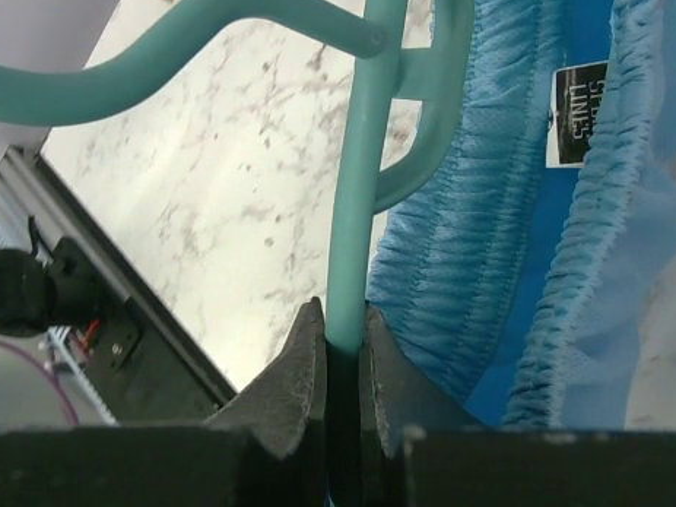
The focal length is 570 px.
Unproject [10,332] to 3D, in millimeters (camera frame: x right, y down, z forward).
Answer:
(-342, 82, 605)

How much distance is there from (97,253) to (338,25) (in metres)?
0.69

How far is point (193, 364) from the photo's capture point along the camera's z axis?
0.62 m

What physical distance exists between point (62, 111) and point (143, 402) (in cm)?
62.7

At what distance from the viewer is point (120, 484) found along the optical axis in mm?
33

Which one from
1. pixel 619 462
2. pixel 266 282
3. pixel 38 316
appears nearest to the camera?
pixel 619 462

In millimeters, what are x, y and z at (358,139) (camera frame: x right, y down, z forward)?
(4, -21, 106)

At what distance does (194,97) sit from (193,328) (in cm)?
26.4

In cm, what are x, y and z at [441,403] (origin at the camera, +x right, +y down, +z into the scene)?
(1.5, 2.2, 8.4)

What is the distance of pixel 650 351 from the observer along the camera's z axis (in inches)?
15.57

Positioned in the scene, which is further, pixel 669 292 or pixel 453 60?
pixel 669 292

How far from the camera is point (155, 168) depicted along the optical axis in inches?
26.82

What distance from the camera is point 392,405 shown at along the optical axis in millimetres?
84

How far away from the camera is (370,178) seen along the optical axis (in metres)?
0.11

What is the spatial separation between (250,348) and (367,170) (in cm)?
49.4

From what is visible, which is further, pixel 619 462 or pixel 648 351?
pixel 648 351

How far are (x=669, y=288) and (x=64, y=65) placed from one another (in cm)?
82.7

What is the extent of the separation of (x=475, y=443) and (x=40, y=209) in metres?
0.87

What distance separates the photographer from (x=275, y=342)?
56.5cm

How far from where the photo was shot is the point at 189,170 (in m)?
0.65

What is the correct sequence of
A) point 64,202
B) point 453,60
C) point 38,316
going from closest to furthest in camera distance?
point 453,60, point 38,316, point 64,202

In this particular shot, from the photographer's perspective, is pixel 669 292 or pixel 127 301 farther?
pixel 127 301

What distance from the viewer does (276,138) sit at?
0.59 meters
